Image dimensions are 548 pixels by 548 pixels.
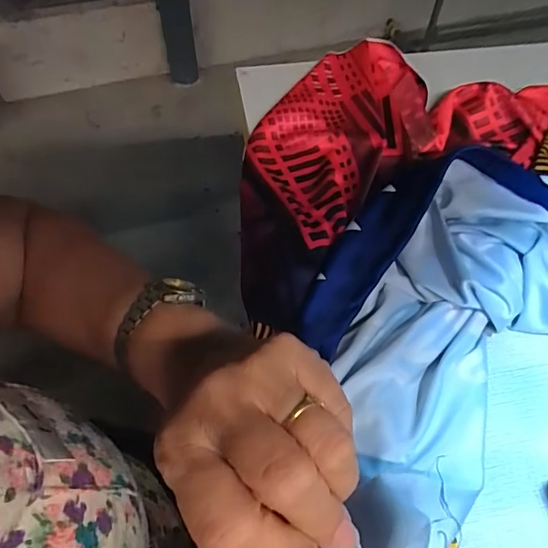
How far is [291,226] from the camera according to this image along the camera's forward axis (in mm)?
367

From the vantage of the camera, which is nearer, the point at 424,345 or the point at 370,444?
the point at 370,444

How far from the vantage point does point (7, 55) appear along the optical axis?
1.51m

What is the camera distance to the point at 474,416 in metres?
0.29

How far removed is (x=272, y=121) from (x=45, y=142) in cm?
135.1

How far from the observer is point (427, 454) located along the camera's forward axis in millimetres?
275

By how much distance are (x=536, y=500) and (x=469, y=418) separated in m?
0.06

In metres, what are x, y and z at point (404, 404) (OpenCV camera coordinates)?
(0.083, 0.083, 0.295)

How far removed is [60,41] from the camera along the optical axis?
1.54 metres

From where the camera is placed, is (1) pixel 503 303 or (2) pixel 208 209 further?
(2) pixel 208 209

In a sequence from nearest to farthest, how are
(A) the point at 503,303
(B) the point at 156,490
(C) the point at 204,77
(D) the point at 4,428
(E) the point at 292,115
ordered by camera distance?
(D) the point at 4,428 < (A) the point at 503,303 < (B) the point at 156,490 < (E) the point at 292,115 < (C) the point at 204,77

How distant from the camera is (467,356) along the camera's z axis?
311mm

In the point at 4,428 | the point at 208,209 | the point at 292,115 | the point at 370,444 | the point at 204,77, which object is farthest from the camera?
the point at 204,77

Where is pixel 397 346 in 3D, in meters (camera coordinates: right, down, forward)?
(0.079, 0.047, 0.301)

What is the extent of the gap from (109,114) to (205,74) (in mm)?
353

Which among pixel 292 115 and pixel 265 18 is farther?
pixel 265 18

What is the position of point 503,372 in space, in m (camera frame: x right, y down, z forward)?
(0.156, 0.067, 0.317)

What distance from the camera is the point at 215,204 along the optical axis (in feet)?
4.40

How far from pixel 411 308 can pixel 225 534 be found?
9.57 inches

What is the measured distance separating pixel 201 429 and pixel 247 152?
1.000 feet

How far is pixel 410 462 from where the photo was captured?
10.66 inches

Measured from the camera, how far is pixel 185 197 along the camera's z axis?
136.2cm

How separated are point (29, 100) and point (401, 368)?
5.671ft
